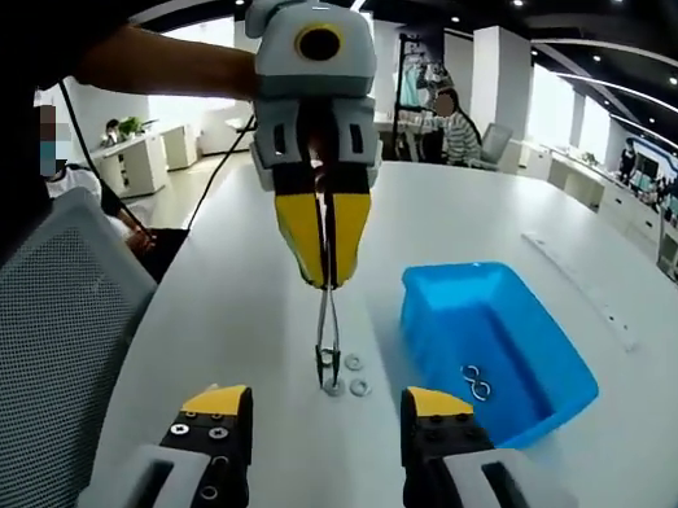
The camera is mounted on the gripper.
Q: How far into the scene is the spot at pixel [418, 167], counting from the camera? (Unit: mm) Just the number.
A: 751
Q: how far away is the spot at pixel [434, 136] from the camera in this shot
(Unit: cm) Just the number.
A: 220.8
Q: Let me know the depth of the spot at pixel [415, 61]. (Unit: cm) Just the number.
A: 152.9
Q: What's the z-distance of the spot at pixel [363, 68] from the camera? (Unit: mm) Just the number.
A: 133
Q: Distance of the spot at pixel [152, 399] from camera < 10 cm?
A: no
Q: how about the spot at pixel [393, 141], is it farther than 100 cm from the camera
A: yes
